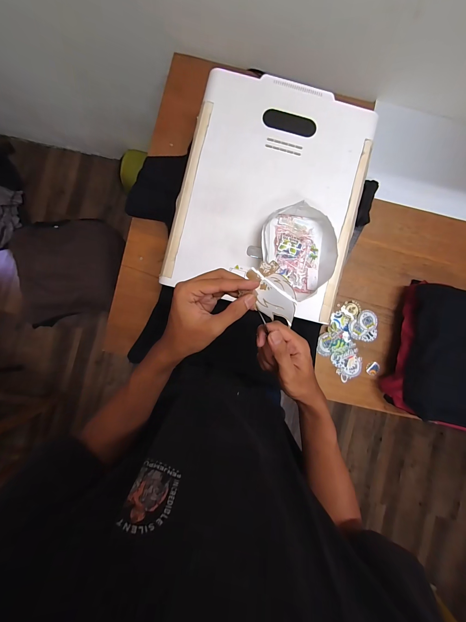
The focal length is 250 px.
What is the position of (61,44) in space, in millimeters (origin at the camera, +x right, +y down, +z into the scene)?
(-971, -1502, 1428)

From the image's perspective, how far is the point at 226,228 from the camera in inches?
22.36

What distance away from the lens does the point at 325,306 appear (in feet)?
1.913

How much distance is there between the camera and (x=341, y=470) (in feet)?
1.260

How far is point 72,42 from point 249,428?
2.192 metres

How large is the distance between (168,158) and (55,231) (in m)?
0.511

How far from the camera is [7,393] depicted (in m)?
1.413

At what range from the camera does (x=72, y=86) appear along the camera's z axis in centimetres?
155.6

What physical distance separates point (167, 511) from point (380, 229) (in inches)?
33.67

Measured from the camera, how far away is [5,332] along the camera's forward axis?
147.0cm

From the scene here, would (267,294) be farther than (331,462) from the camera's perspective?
No

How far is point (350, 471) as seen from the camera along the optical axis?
5.104ft

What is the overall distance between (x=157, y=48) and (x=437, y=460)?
3.078 meters

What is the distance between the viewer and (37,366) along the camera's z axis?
1443mm

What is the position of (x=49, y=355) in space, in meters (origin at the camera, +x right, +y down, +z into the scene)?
(-1.056, 0.256, 1.452)

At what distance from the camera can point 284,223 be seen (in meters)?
0.561

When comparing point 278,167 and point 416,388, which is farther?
point 416,388

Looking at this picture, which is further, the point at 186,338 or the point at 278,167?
the point at 278,167

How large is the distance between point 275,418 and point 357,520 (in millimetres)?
182

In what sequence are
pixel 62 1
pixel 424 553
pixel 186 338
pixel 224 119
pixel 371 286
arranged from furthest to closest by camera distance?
pixel 424 553 > pixel 62 1 > pixel 371 286 > pixel 224 119 > pixel 186 338

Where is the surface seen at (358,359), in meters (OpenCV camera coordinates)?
(0.368, 0.141, 0.739)

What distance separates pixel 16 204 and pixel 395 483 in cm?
280.5

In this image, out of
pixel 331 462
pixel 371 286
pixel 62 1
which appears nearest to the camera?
pixel 331 462
